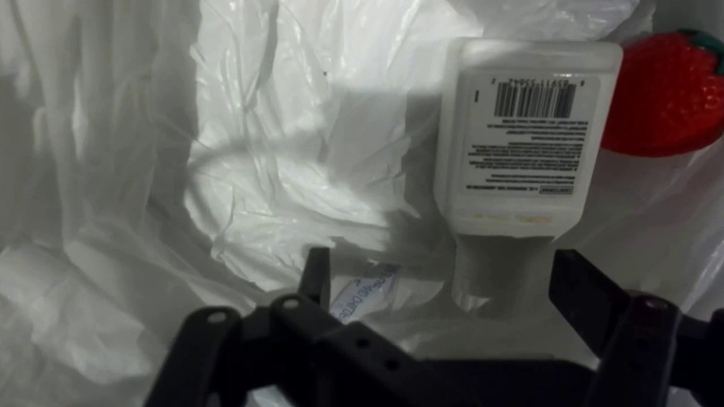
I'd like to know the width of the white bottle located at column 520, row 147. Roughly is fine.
roughly 58 mm
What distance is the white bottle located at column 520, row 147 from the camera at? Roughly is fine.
roughly 151 mm
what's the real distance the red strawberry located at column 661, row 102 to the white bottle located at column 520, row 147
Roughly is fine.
roughly 48 mm
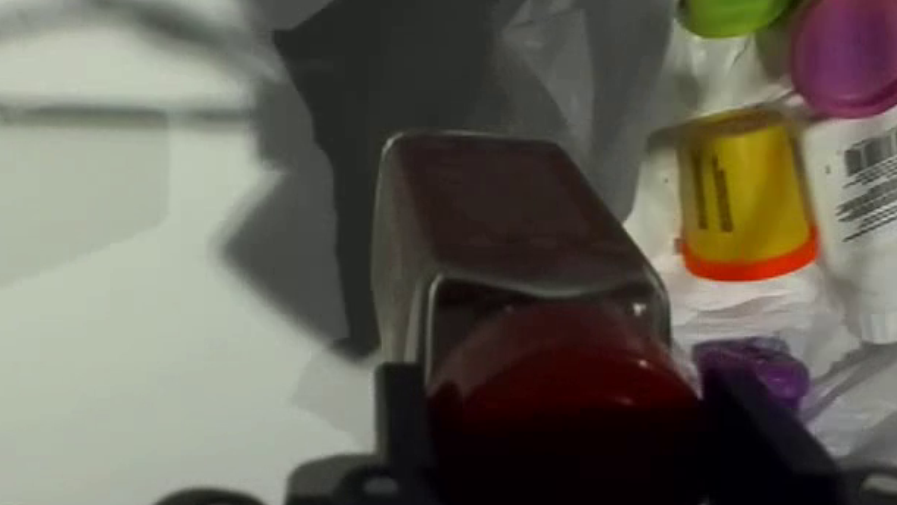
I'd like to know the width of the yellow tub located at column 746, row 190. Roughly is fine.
roughly 46 mm
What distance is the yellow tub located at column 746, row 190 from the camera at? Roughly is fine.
roughly 399 mm
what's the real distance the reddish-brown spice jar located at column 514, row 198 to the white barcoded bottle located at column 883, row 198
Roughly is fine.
roughly 268 mm
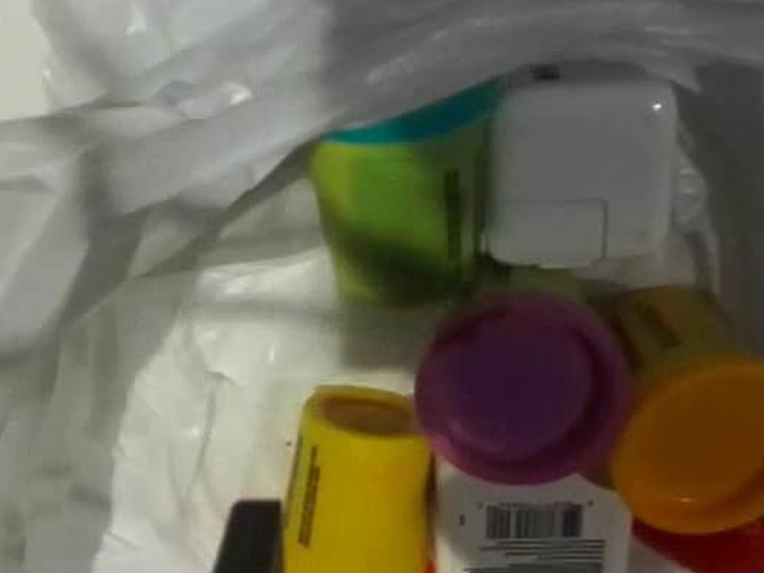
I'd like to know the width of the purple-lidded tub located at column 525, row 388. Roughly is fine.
roughly 51 mm
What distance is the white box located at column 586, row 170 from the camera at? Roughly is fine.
roughly 250 mm
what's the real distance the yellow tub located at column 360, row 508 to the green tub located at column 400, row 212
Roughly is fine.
roughly 86 mm
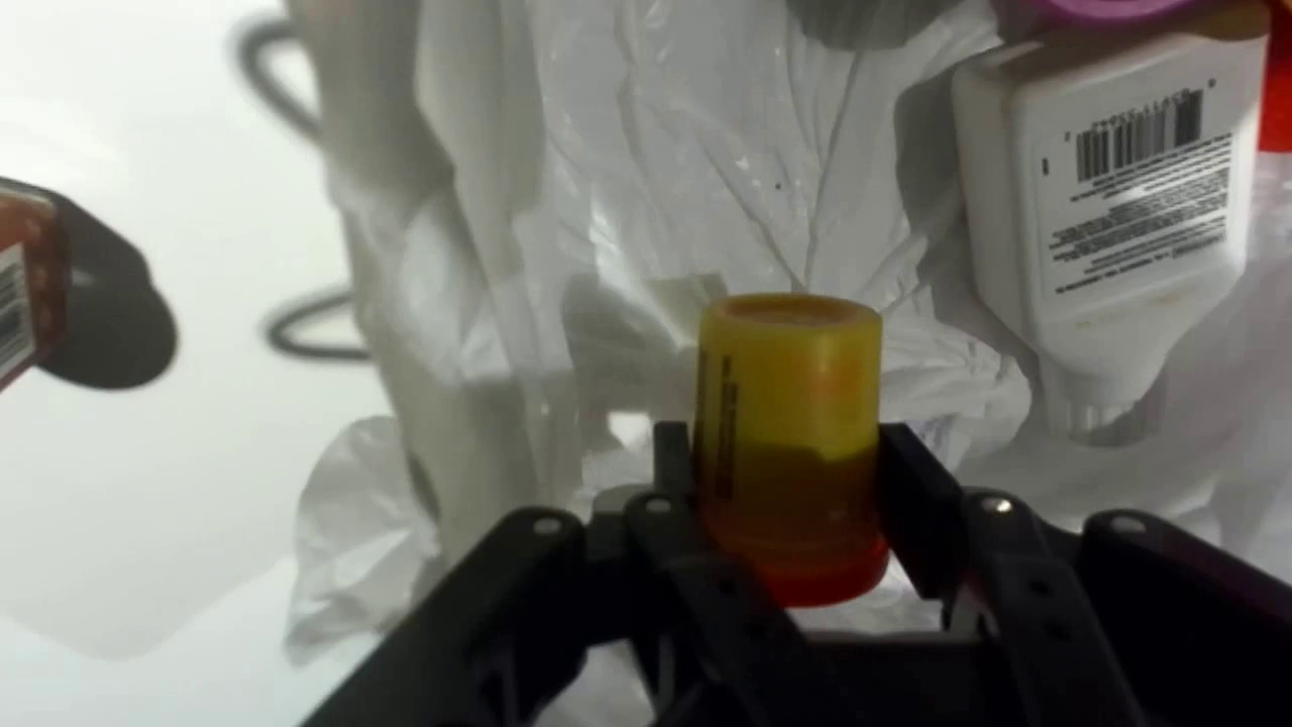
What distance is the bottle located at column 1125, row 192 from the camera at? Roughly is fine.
roughly 163 mm
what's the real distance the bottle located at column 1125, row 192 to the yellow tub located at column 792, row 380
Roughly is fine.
roughly 93 mm
